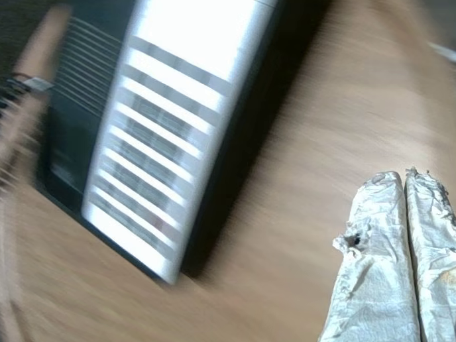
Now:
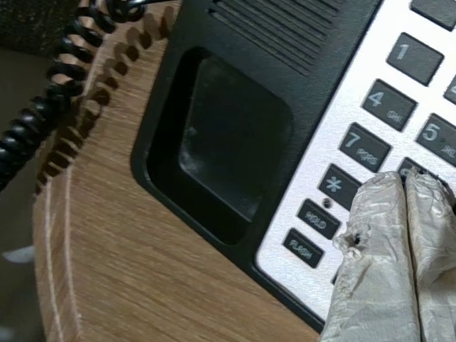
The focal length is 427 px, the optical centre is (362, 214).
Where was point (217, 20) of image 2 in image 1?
[61, 94]
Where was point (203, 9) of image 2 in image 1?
[57, 90]
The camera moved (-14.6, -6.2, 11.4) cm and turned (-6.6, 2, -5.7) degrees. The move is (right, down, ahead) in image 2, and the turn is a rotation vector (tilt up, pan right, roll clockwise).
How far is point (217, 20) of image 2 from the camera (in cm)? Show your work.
Match in image 1: (61, 94)
Lens distortion: small
Corrected for the turn = (61, 94) rotated by (6.6, -2, 5.7) degrees = (41, 2)
Parallax in x = 41 − 217 = -176 px
Pixels from centre = 41 − 362 = -321 px
Depth = (focal length × move right − pixels from centre × move ahead) / parallax = (427 × (-14.6) − (-321) × 11.4) / (-176) = (-6234.2 − (-3659.4)) / (-176) = -2574.8 / (-176) = 14.6 cm
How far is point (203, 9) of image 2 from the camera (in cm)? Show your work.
Match in image 1: (57, 90)
Lens distortion: small
Corrected for the turn = (57, 90) rotated by (6.6, -2, 5.7) degrees = (36, -3)
Parallax in x = 36 − 203 = -167 px
Pixels from centre = 36 − 362 = -326 px
Depth = (focal length × move right − pixels from centre × move ahead) / parallax = (427 × (-14.6) − (-326) × 11.4) / (-167) = (-6234.2 − (-3716.4)) / (-167) = -2517.8 / (-167) = 15.1 cm
